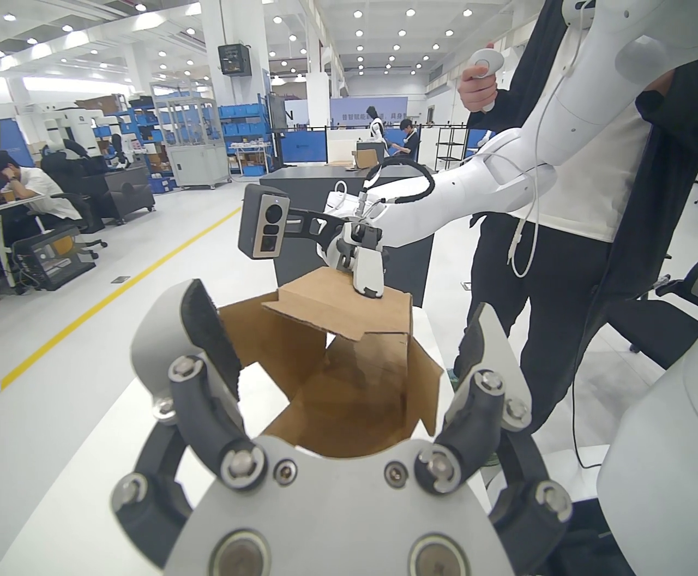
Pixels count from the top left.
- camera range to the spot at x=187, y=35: 17.2ft
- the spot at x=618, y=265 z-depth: 1.6ft
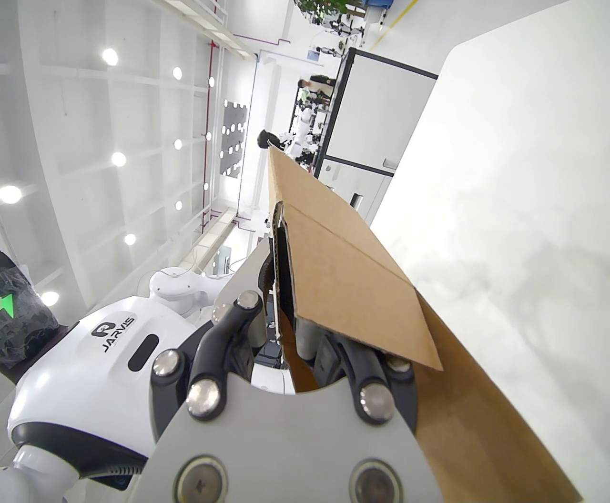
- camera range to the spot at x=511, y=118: 1.0ft
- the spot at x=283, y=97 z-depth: 17.8ft
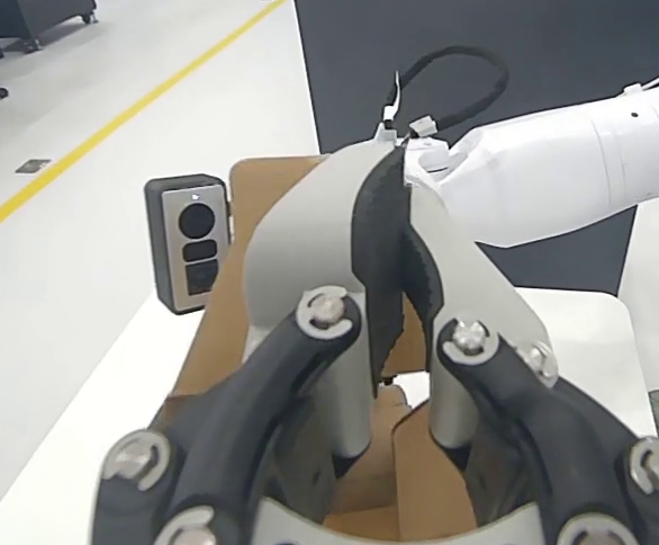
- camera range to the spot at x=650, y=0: 2.7ft
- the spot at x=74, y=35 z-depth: 13.6ft
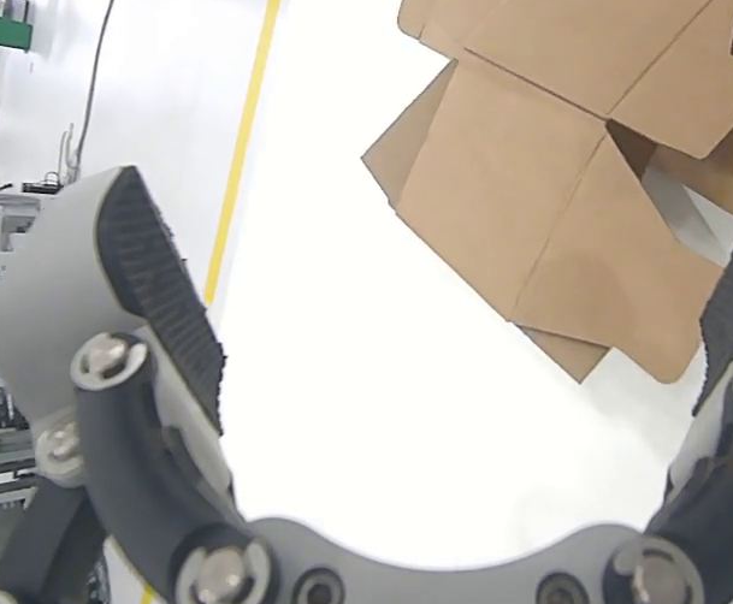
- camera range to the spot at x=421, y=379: 1.0ft
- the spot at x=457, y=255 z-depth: 0.7ft
